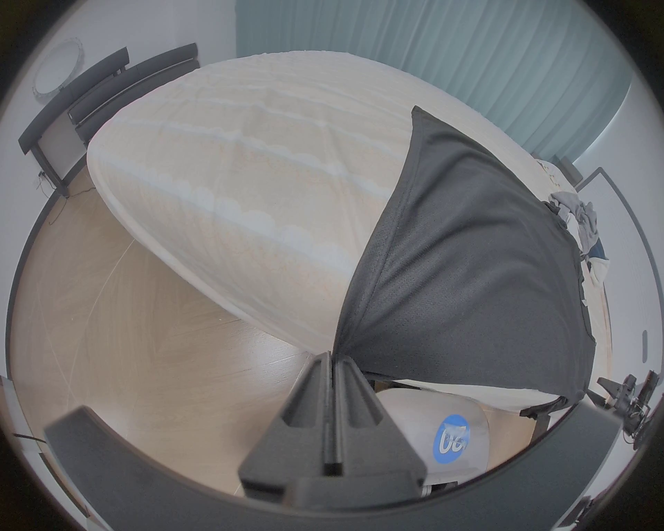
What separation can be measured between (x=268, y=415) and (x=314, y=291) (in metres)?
0.489

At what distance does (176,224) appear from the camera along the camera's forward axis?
0.393 ft

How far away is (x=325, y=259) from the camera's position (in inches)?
4.46

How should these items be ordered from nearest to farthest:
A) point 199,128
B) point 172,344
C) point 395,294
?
point 395,294 < point 199,128 < point 172,344

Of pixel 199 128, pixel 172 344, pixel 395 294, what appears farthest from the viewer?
pixel 172 344

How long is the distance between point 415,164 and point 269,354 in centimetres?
51.4

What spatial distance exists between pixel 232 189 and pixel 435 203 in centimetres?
16.9

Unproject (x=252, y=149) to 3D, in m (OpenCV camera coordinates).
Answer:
(-0.071, -0.105, 0.139)

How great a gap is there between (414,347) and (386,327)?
28 millimetres

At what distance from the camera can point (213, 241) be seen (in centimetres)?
11.7

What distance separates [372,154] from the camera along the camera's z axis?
0.164m

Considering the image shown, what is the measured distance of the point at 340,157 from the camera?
0.153 meters

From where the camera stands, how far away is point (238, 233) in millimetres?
113

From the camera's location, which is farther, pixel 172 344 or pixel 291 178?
pixel 172 344

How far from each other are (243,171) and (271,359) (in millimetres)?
462

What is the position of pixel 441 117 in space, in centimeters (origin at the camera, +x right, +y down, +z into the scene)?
(25.8, -34.3, 30.1)

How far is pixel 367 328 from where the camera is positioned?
110mm

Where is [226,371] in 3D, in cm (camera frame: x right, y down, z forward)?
(-28.1, 28.7, 39.9)

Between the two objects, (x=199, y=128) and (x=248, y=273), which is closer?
(x=248, y=273)

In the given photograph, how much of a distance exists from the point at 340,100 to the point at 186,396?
0.752 metres

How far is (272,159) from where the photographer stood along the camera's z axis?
5.41 inches

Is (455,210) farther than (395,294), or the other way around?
(455,210)

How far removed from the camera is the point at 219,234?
115 millimetres
